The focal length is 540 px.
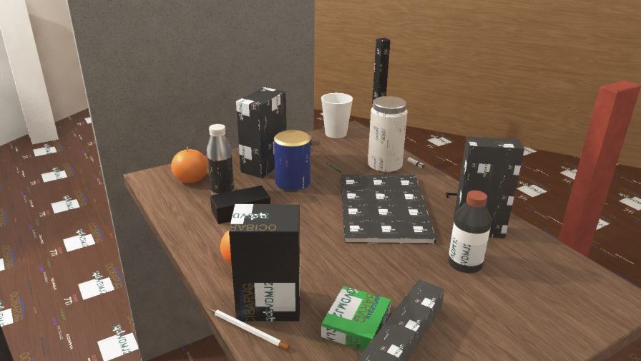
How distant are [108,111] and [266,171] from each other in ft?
1.511

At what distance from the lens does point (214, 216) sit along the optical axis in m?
1.024

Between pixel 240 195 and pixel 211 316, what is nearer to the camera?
pixel 211 316

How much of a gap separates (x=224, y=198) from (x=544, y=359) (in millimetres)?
600

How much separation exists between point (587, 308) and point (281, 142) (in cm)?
60.4

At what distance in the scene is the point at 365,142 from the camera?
1.328 metres

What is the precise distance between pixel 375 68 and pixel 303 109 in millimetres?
887

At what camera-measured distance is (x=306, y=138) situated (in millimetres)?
1077

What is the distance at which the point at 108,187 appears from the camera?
140.8 cm

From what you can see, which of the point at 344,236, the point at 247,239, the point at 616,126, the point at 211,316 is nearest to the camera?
the point at 247,239

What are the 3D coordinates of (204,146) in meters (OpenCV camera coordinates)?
(-0.325, -0.095, 1.506)

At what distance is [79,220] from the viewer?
2420 millimetres

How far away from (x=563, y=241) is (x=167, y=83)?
1.556m

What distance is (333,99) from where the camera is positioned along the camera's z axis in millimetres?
1359

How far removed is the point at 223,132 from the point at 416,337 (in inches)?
20.79

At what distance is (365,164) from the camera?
122.3cm

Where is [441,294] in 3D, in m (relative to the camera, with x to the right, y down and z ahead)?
(0.177, 0.167, 0.786)

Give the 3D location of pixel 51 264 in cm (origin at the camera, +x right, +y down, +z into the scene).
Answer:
(-107.3, 33.5, 214.3)

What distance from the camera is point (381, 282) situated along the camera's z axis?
0.861 meters

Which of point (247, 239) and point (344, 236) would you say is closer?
point (247, 239)

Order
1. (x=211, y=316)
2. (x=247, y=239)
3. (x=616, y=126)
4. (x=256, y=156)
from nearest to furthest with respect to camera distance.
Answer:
(x=247, y=239) < (x=211, y=316) < (x=256, y=156) < (x=616, y=126)

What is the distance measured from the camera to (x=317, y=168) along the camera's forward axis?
1.201 metres
